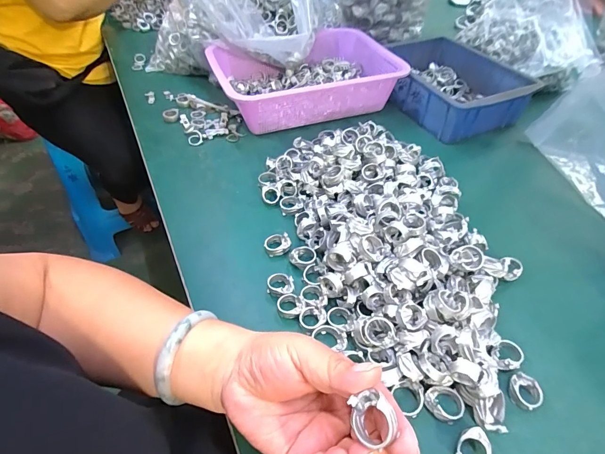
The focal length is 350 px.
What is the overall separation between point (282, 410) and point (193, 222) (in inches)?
11.02

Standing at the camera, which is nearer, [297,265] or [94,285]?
[94,285]

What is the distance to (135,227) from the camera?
1.19m

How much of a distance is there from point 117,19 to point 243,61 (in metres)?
0.51

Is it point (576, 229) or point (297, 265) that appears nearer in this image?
point (297, 265)

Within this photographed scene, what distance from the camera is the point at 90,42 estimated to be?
0.87m

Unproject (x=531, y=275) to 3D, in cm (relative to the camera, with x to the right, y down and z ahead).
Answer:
(25.4, 5.3, 38.7)

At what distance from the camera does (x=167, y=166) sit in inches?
20.13

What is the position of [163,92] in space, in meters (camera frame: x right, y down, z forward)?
(-0.255, -0.247, 0.642)

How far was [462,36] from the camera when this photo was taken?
0.68 m

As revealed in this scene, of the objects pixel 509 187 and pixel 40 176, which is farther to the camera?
pixel 40 176

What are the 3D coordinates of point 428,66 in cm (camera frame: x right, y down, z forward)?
(24.8, -31.7, 69.0)

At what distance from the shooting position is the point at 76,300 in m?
0.27

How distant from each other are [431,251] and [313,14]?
18.97 inches

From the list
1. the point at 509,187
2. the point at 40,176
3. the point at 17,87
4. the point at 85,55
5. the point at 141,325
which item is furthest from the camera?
the point at 40,176

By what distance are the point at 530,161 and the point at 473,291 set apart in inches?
12.46

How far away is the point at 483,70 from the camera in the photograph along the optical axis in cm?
63.5

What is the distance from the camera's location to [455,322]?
31.1 centimetres

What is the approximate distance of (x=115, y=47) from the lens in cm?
82.6

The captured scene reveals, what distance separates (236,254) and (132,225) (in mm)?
934

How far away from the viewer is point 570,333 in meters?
0.34

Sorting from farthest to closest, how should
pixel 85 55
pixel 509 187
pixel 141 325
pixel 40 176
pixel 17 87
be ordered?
pixel 40 176, pixel 85 55, pixel 17 87, pixel 509 187, pixel 141 325

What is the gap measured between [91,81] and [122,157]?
249 mm
